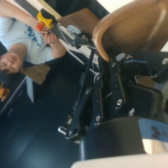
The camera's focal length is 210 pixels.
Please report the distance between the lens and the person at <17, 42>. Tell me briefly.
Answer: Roughly 1.75 meters.
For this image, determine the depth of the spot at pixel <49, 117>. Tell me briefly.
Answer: That's 2.83 meters.
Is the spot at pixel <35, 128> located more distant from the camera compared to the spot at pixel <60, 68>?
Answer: No
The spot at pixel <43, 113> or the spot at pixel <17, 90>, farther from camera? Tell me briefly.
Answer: Farther: the spot at pixel <17, 90>
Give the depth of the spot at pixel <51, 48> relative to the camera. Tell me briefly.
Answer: Close to 1.69 meters.
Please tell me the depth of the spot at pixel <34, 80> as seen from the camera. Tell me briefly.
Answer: Somewhere near 3.29 meters.
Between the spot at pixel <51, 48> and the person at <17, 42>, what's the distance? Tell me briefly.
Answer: Somewhere around 0.30 meters.
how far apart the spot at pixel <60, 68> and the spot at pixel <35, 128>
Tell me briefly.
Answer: About 1.07 meters apart.
